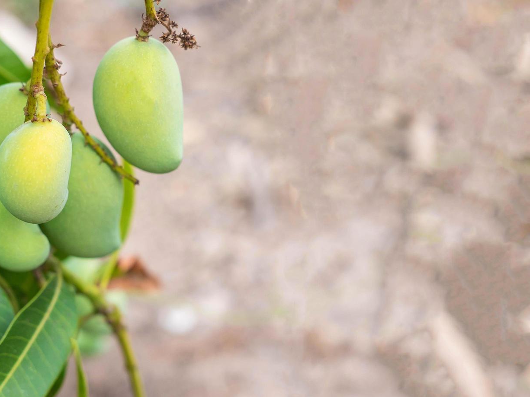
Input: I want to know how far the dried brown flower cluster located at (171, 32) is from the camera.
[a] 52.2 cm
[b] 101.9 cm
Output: a
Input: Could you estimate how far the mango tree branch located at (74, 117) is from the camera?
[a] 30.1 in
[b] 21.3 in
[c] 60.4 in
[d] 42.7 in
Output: b
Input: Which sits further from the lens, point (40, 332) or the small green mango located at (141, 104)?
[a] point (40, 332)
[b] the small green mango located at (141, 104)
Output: a
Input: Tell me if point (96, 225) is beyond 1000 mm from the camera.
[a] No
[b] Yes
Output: a
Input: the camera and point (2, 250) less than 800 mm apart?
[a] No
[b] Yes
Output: b
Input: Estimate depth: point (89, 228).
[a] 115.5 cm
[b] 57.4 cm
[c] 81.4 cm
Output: b
